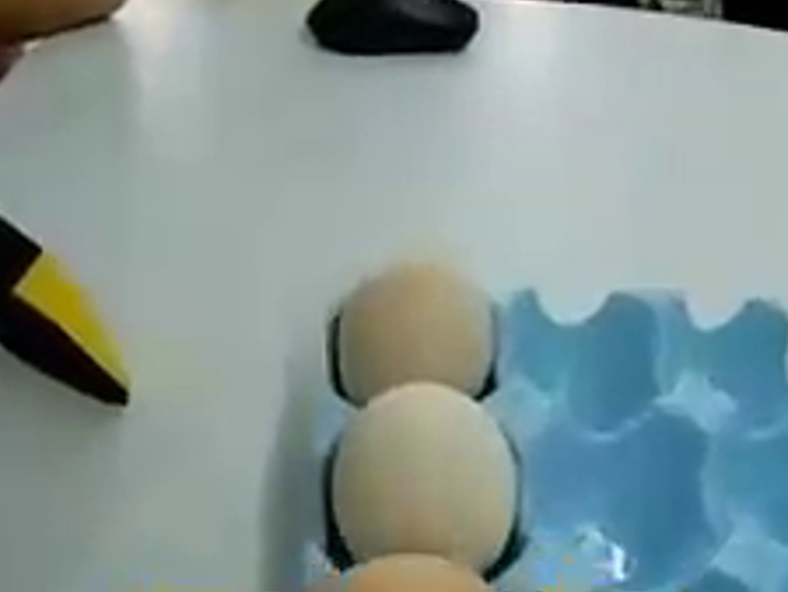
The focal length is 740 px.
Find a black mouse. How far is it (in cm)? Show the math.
Location: (369, 15)
Opposite edges: (309, 15), (478, 15)
Size in the image = 478 - 309 = 169 px
Real size ≈ 10.2 cm
Depth = focal length × real size / size in the image = 740 × 10.2 / 169 = 44.7 cm
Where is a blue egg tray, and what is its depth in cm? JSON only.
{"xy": [688, 471], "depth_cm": 16.7}
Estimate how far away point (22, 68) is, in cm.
39.7
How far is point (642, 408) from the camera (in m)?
0.184
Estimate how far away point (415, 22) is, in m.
0.418
